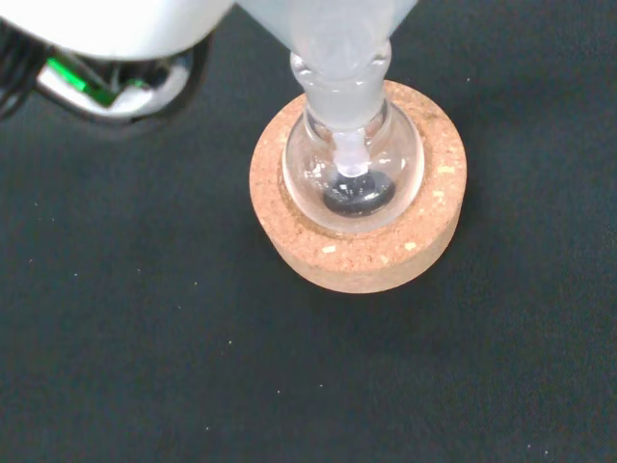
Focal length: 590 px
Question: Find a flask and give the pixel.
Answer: [352, 179]

